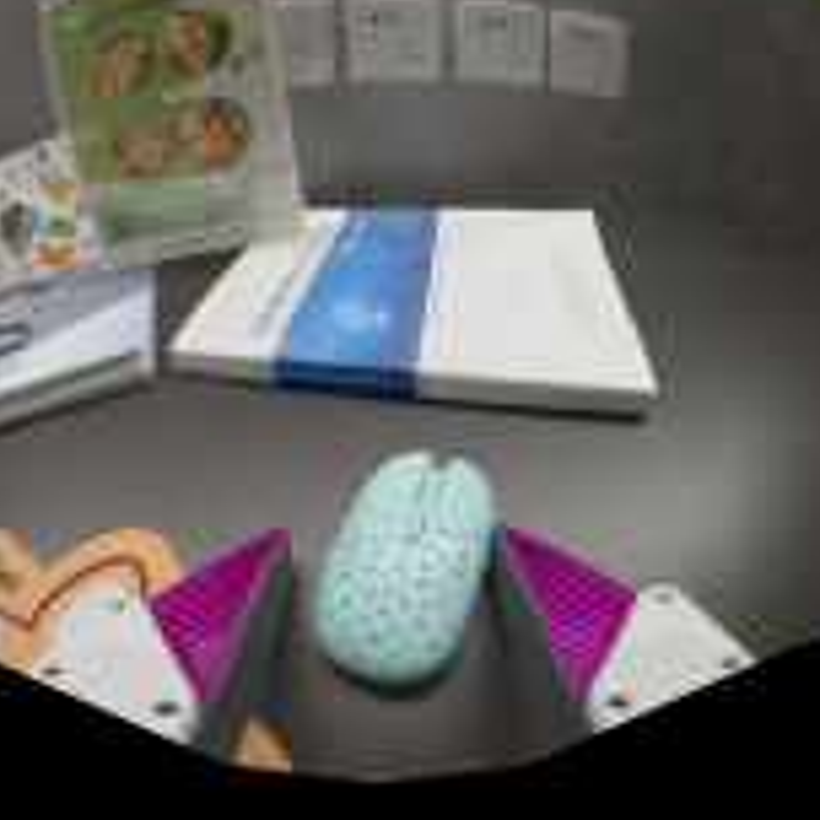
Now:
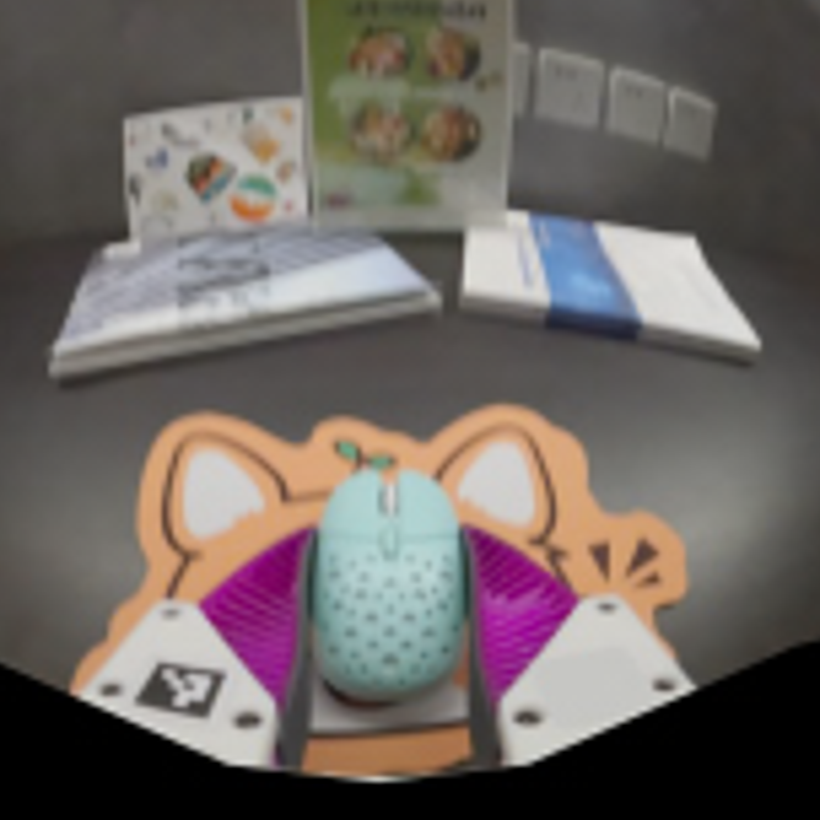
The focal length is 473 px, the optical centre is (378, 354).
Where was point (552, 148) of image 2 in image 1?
[383, 117]
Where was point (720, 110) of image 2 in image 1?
[633, 34]
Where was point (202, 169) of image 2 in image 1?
[10, 222]
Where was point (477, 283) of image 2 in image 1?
[193, 335]
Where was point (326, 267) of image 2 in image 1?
[77, 324]
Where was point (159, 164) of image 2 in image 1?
out of view
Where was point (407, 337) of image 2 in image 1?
[106, 416]
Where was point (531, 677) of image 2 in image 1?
on the gripper
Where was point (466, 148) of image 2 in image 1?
[237, 145]
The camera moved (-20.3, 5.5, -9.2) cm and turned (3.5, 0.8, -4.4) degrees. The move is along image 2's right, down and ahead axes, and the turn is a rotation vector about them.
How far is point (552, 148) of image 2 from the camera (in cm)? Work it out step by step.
In image 1: (383, 117)
Lens distortion: too large to triangulate
Estimated depth ≈ 52.4 cm
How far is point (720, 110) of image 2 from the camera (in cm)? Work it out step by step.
In image 1: (633, 34)
Lens distortion: too large to triangulate
Estimated depth ≈ 47.6 cm
